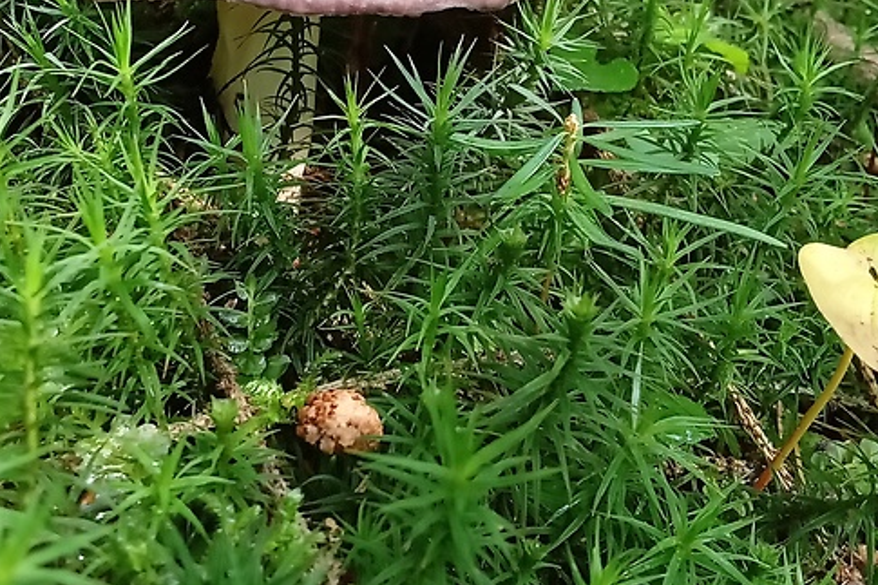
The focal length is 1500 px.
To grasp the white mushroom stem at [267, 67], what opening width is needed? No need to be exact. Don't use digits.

two centimetres

